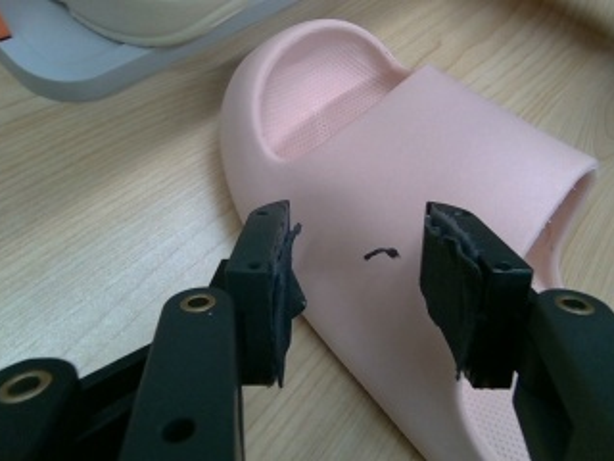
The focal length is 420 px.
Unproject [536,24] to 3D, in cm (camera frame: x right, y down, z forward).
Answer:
(18.0, -16.1, 31.9)

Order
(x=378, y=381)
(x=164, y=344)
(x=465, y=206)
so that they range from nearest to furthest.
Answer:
1. (x=164, y=344)
2. (x=465, y=206)
3. (x=378, y=381)

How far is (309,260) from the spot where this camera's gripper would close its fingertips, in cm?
3.6

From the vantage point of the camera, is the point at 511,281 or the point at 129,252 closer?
the point at 511,281

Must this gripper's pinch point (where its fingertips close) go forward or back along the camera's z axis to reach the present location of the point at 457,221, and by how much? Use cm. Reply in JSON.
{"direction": "back", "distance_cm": 2.0}

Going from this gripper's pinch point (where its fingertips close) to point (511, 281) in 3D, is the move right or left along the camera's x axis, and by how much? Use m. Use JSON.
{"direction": "right", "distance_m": 0.024}

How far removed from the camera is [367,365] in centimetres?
14.6

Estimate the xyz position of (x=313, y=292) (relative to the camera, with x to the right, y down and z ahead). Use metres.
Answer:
(0.003, 0.023, 0.150)

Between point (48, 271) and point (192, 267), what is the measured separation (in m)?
0.048

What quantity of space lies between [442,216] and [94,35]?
0.168m

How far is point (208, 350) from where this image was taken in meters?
0.062

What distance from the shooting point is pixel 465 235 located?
8.6cm

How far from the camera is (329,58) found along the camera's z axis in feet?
0.599

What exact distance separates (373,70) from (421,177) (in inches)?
3.26

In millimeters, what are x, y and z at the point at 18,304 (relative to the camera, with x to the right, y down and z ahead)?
(-95, 24, 139)

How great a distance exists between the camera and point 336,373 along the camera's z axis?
162mm

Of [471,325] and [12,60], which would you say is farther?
[12,60]

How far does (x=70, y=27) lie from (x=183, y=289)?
0.122 meters

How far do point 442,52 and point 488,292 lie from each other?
0.778 ft

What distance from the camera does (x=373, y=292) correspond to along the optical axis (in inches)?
5.35

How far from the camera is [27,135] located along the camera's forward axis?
163 millimetres

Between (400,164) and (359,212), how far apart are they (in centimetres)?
2.1

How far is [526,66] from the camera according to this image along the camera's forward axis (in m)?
0.291

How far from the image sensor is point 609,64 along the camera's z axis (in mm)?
331

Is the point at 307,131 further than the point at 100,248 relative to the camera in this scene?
Yes

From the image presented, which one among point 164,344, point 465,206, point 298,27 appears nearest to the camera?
point 164,344

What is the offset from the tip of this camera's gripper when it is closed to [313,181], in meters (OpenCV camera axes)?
(-0.010, -0.024, 0.031)
